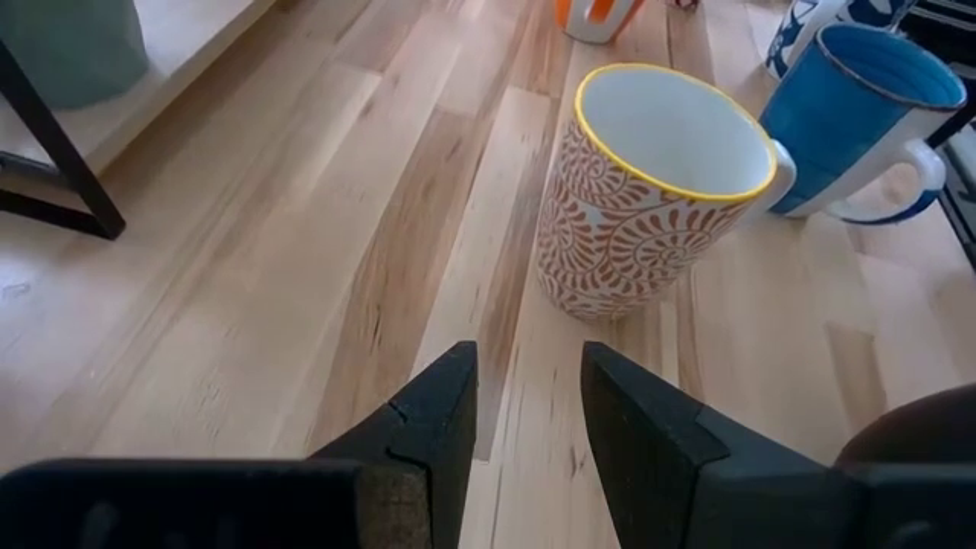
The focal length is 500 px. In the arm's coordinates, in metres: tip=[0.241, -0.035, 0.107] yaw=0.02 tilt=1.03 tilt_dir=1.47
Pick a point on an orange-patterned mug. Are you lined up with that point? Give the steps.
Orange-patterned mug: at (673, 165)
Where the gripper would land, going straight down: (464, 505)
Gap right in the image ≈ 0.091 m
Gap up in the image ≈ 0.143 m
Image right, in the arm's axes = (cos(yaw), sin(yaw)) = (cos(0.02), sin(0.02)) = (1.000, 0.020)
Image up, in the arm's axes = (-sin(yaw), cos(yaw)) = (-0.020, 1.000)
Move = gap right × image right + gap up × image up = 0.091 × (1.000, 0.020) + 0.143 × (-0.020, 1.000) = (0.088, 0.145) m
Goal = tip + move = (0.241, -0.035) + (0.088, 0.145) = (0.329, 0.110) m
Distance to move = √(0.088² + 0.145²) = 0.170 m
Lined up (within 0.02 m)? 0.170 ≥ 0.02, so no
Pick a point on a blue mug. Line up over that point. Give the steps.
Blue mug: at (870, 92)
Where the gripper would land, going straight down: (464, 505)
Gap right in the image ≈ 0.199 m
Gap up in the image ≈ 0.187 m
Image right, in the arm's axes = (cos(yaw), sin(yaw)) = (cos(0.02), sin(0.02)) = (1.000, 0.020)
Image up, in the arm's axes = (-sin(yaw), cos(yaw)) = (-0.020, 1.000)
Move = gap right × image right + gap up × image up = 0.199 × (1.000, 0.020) + 0.187 × (-0.020, 1.000) = (0.195, 0.191) m
Goal = tip + move = (0.241, -0.035) + (0.195, 0.191) = (0.436, 0.156) m
Distance to move = √(0.195² + 0.191²) = 0.273 m
Lined up before the move (within 0.02 m)? 0.273 ≥ 0.02, so no
